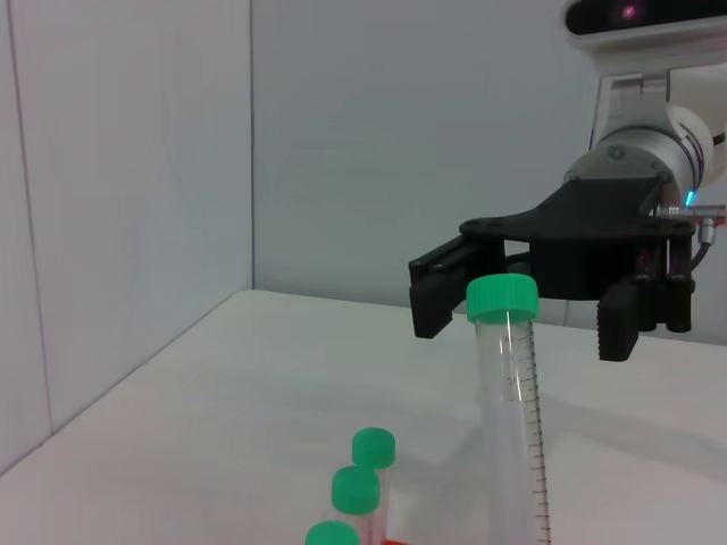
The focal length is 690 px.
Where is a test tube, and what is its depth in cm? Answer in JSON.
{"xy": [375, 443], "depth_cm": 32.4}
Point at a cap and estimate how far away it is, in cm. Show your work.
Location: (357, 487)
Edge pixels: (356, 466), (356, 514)
Apparent size = 514 - 466 = 48 px
Physical size ≈ 2.1 cm
Distance = focal length · physical size / apparent size = 690 · 2.1 / 48 = 30.2 cm
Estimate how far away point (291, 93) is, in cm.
81.9
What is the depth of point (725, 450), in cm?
56.2
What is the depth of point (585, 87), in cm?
74.4
